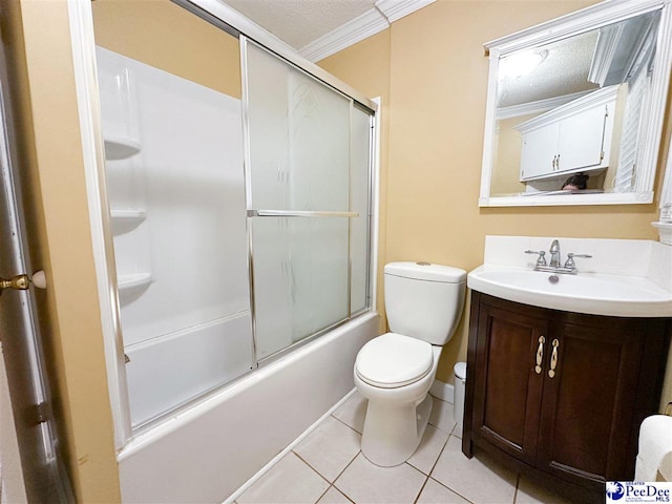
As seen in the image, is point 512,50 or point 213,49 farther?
point 213,49

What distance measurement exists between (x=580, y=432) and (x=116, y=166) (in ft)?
7.27

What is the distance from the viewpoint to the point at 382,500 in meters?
1.08

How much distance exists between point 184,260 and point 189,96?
94cm

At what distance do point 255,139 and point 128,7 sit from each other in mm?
925

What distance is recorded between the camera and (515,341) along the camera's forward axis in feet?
3.40

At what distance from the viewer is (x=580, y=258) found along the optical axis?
1.21m

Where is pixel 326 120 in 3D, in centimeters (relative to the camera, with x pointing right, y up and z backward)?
(-6, 73, -151)

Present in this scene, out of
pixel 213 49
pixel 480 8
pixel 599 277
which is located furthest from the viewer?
pixel 213 49

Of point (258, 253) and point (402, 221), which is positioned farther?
point (402, 221)

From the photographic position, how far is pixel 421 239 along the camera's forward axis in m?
1.65

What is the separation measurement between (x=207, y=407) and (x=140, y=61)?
5.35ft

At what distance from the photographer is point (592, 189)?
117 cm

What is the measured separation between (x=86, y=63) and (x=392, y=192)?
4.75 feet

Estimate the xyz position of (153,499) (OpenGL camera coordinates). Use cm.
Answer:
(-56, -76, -84)

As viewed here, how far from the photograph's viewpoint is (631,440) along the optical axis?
0.88 metres

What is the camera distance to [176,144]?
1544 millimetres

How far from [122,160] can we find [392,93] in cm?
154

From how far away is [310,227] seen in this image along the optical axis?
153cm

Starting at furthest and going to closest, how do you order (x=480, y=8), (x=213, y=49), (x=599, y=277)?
(x=213, y=49), (x=480, y=8), (x=599, y=277)

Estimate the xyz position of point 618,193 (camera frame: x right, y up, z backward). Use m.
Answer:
(1.16, 0.24, -1.12)

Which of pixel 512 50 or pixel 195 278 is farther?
pixel 195 278

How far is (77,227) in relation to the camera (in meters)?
0.67
